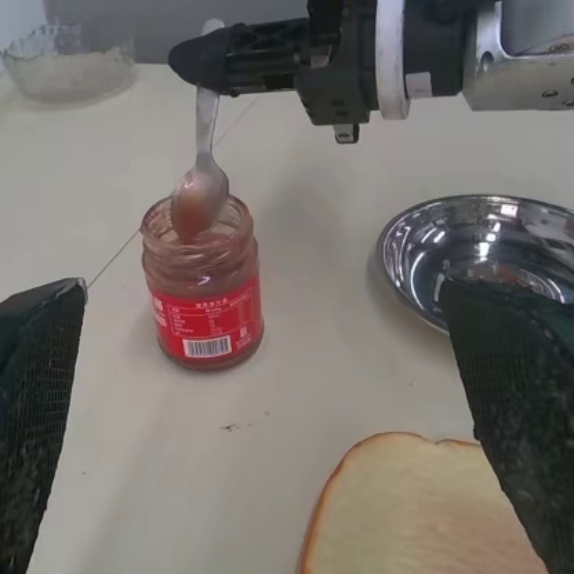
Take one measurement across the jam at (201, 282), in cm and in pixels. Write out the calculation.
True span ≈ 5.3 cm
Opposite edges: (148, 286), (258, 278)
Span in pixels = √((258 − 148)² + (286 − 278)²) = 110 px
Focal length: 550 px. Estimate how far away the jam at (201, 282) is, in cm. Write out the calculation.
Depth = focal length × true span / span in pixels = 550 × 5.3 / 110 = 26.5 cm
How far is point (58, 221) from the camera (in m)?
0.42
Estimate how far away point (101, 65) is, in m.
0.61
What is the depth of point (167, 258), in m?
0.24
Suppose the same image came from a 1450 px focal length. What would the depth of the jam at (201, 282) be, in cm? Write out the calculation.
Depth = focal length × true span / span in pixels = 1450 × 5.3 / 110 = 69.9 cm
